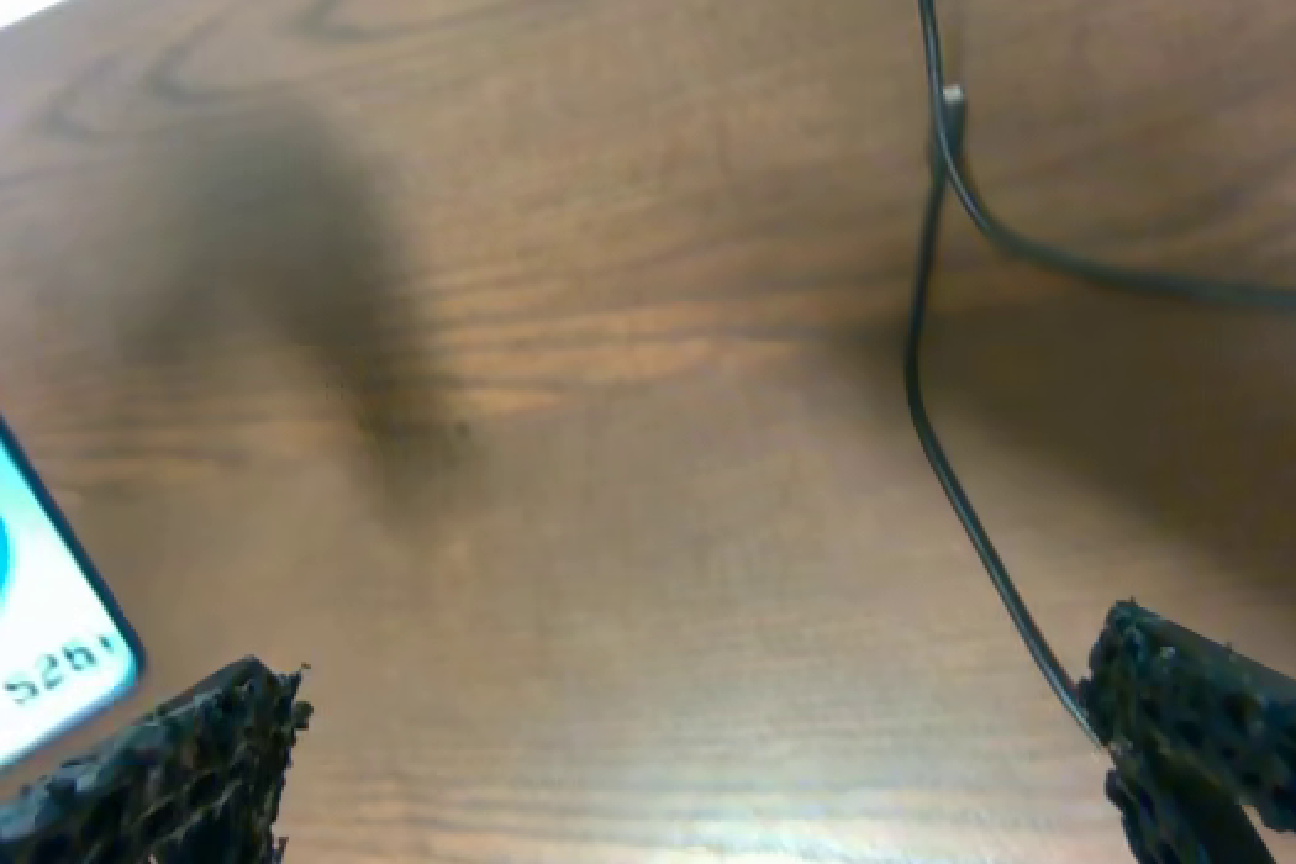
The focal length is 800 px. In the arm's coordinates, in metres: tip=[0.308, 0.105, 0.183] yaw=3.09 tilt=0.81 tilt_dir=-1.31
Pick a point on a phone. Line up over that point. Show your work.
Phone: pixel (11, 655)
Spot straight below the gripper: (838, 697)
Error right in the image ≈ -0.192 m
Error up in the image ≈ 0.009 m
Image right, in the arm's axes = (cos(yaw), sin(yaw)) = (cos(3.09), sin(3.09)) = (-0.999, 0.052)
Image up, in the arm's axes = (-sin(yaw), cos(yaw)) = (-0.052, -0.999)
Move = error right × image right + error up × image up = -0.192 × (-0.999, 0.052) + 0.009 × (-0.052, -0.999) = (0.191, -0.019) m
Target = tip + move = (0.308, 0.105) + (0.191, -0.019) = (0.499, 0.086) m
Length of the move = √(0.191² + (-0.019)²) = 0.192 m
Already lined up (within 0.02 m)? 0.192 ≥ 0.02, so no
